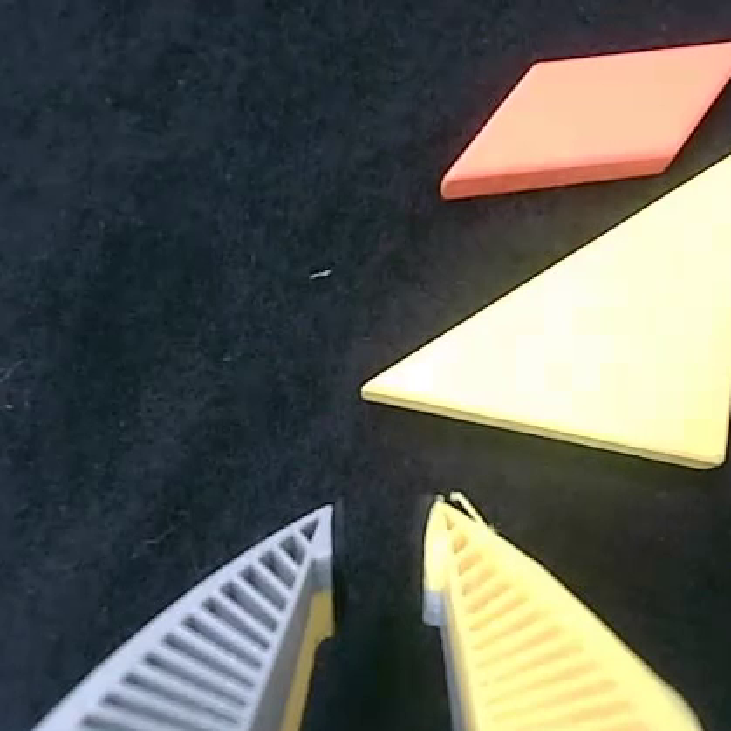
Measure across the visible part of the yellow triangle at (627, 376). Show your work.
Real size ≈ 4.3 cm
Endpoints: (557, 264), (683, 465)
Size in pixels = sqrt((683 - 557)^2 + (465 - 264)^2) = 237 px
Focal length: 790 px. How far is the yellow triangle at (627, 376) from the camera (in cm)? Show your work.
Depth = focal length * real size / size in pixels = 790 * 4.3 / 237 = 14.3 cm
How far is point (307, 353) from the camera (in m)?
0.150
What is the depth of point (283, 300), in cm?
15.2
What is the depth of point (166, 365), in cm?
14.7
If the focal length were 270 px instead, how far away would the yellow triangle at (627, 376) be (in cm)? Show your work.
Depth = focal length * real size / size in pixels = 270 * 4.3 / 237 = 4.9 cm
